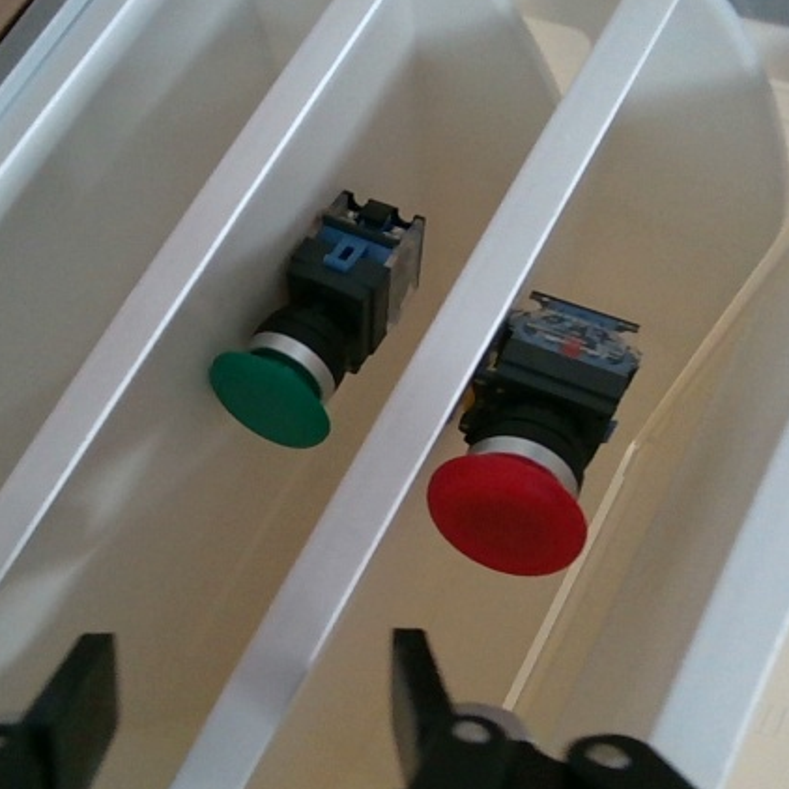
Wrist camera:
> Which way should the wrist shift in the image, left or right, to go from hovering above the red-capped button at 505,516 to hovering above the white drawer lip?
left
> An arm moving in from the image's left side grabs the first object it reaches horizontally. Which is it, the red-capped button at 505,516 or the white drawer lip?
the white drawer lip
